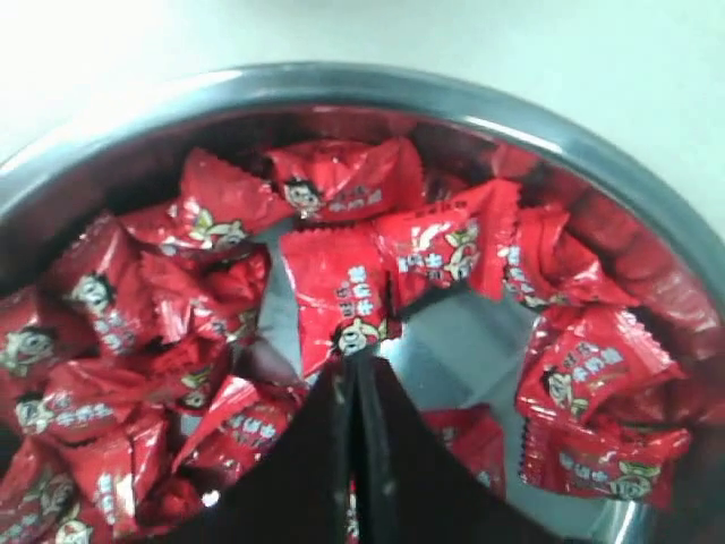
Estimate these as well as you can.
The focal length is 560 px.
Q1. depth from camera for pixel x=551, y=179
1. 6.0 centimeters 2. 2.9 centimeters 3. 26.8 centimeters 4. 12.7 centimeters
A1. 4

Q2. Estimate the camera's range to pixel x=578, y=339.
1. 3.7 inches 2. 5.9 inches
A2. 2

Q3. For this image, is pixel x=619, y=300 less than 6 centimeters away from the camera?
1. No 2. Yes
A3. 1

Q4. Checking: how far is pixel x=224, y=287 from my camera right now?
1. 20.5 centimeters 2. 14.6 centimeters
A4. 2

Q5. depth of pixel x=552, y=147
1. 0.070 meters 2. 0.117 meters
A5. 2

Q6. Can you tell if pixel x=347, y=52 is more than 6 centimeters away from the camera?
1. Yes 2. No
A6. 1

